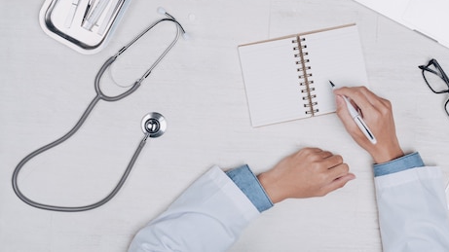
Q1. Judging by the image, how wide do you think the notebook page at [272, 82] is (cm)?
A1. 9.4 cm wide.

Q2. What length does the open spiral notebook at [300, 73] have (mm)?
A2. I'd guess 218 mm.

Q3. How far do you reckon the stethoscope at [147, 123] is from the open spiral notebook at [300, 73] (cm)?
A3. Approximately 28.0 cm.

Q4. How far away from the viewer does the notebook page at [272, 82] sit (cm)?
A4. About 126.8 cm from the camera.

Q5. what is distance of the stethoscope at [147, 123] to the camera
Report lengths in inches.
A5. Somewhere near 49.4 in.

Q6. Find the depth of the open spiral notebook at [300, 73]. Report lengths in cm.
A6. 127.0 cm or so.

